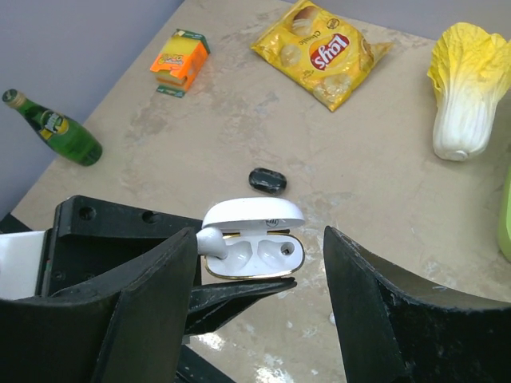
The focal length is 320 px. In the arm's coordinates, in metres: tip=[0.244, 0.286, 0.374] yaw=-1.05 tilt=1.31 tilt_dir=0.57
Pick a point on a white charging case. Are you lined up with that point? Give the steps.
White charging case: at (259, 251)
Where the gripper would land, going straight down: (266, 245)
Offset right in the image: about -0.004 m
Offset up in the image: about -0.003 m
Image right, in the arm's axes = (cos(yaw), sin(yaw)) = (cos(-1.05), sin(-1.05)) = (0.498, -0.867)
Image up, in the arm's axes = (-sin(yaw), cos(yaw)) = (0.867, 0.498)
Move = offset right * image right + offset up * image up = -0.004 * (0.498, -0.867) + (-0.003) * (0.867, 0.498) = (-0.005, 0.002) m
New position = tip + move = (0.244, 0.286) + (-0.005, 0.002) = (0.239, 0.288) m
Length of the move = sqrt((-0.005)^2 + 0.002^2) = 0.005 m
Lined up (within 0.02 m)? 0.005 < 0.02, so yes
